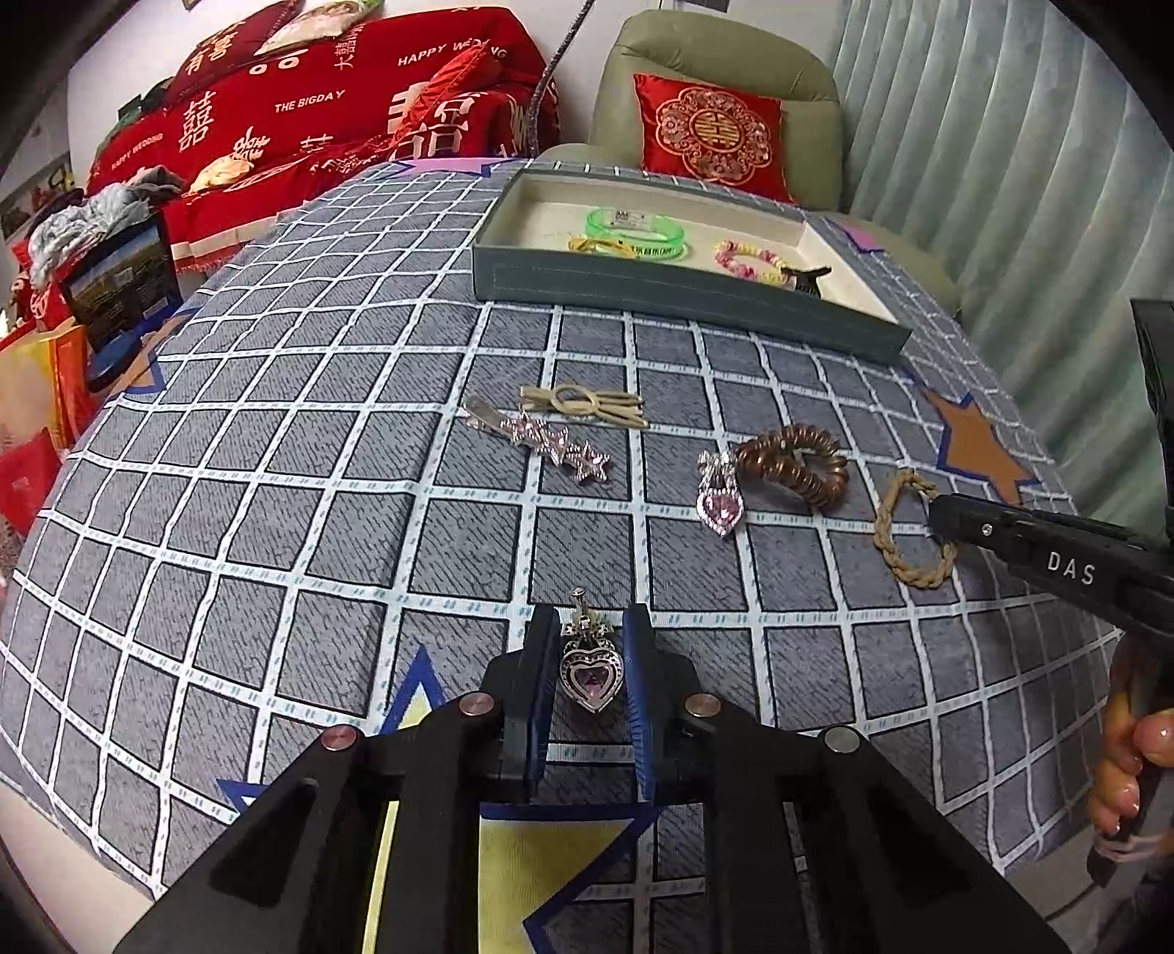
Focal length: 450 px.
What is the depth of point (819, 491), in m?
0.17
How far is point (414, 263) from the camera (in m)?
0.26
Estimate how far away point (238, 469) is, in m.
0.15
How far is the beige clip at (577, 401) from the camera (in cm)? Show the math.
Actual span ≈ 5.4 cm
Edge pixels: (520, 392), (643, 412)
Span in pixels = sqrt((643 - 520)^2 + (412 - 392)^2) = 125 px
Depth = focal length * actual span / span in pixels = 450 * 5.4 / 125 = 19.4 cm
